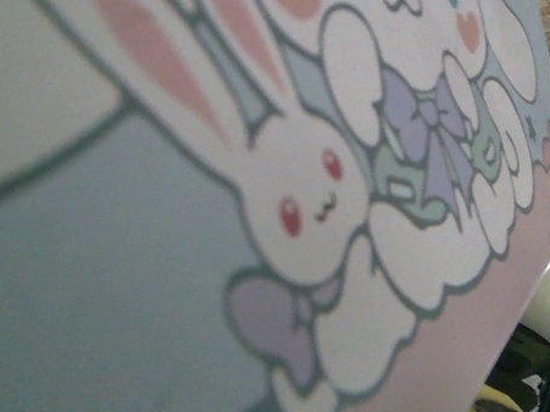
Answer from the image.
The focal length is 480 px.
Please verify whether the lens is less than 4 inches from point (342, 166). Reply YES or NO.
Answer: YES
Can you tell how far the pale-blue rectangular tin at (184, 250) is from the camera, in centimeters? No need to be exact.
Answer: Approximately 5 centimeters.
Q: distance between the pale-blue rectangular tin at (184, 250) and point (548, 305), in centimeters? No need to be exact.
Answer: I'd say 15 centimeters.
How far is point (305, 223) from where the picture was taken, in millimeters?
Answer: Roughly 58 millimeters.
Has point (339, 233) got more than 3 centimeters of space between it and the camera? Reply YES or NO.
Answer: YES
